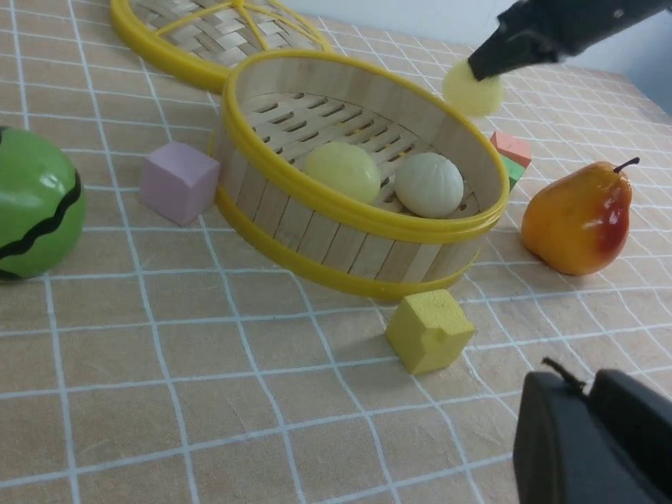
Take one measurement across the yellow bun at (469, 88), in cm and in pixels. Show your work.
Physical size ≈ 5.5 cm
Edge pixels: (445, 77), (501, 104)
Size in pixels = sqrt((501 - 445)^2 + (104 - 77)^2) = 62 px
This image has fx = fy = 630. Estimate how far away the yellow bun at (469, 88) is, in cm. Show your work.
Depth = focal length * physical size / size in pixels = 630 * 5.5 / 62 = 55.9 cm
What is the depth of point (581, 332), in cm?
46.8
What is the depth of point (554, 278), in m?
0.511
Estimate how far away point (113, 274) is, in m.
0.353
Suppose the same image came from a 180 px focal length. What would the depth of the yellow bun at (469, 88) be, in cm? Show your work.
Depth = focal length * physical size / size in pixels = 180 * 5.5 / 62 = 16.0 cm
